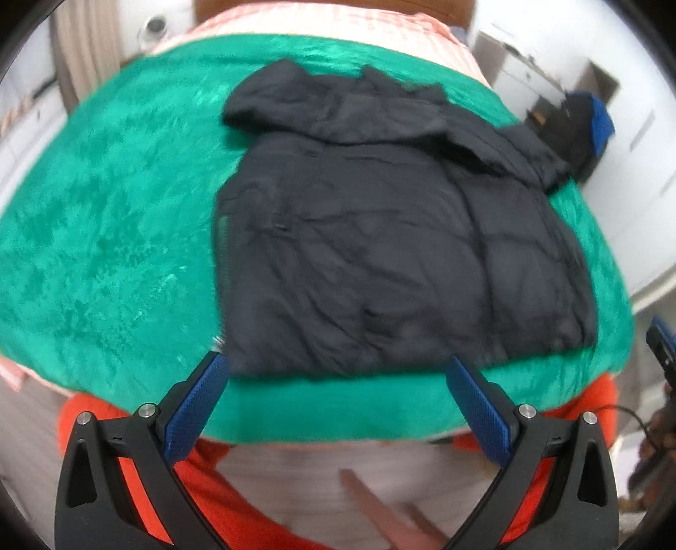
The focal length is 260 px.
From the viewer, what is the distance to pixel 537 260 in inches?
9.54

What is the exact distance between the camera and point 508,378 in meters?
0.212

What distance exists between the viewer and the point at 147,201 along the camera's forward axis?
245 mm

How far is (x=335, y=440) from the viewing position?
173mm

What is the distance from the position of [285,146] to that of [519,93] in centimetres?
190.9

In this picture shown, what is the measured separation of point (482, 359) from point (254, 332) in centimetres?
19.2

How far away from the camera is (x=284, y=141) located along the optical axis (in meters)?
0.270

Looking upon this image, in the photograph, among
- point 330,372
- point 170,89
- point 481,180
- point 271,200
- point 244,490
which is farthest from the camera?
point 244,490

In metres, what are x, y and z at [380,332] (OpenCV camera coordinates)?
(0.033, 0.041, 0.187)

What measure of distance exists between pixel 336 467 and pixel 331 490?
0.079 meters

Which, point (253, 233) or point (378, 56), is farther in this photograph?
point (378, 56)

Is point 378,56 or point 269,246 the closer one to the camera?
point 269,246

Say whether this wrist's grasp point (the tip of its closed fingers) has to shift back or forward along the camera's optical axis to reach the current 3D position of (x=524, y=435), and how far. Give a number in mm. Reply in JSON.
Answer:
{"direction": "back", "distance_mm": 81}

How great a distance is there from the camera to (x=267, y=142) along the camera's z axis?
0.872 ft

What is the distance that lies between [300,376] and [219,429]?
0.079 metres

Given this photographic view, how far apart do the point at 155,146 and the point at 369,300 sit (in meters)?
0.383

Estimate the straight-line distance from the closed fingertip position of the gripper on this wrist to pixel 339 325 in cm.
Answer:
5.5

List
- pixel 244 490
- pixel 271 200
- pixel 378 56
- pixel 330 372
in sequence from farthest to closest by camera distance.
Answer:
pixel 378 56 > pixel 244 490 > pixel 271 200 > pixel 330 372

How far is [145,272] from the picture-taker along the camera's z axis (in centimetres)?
20.7

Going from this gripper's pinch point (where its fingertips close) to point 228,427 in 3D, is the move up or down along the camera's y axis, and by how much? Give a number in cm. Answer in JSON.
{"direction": "down", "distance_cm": 7.9}

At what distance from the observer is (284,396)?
0.180 m

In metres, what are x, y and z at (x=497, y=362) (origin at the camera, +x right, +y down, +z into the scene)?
(0.153, 0.081, 0.204)

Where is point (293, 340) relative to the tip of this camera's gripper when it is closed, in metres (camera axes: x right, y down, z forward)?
(-0.029, 0.009, 0.046)

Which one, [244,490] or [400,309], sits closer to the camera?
[400,309]

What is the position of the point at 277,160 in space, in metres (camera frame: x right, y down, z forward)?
(-0.062, -0.125, 0.254)

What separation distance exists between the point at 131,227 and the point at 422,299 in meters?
0.313

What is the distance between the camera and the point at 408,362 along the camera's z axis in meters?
0.188
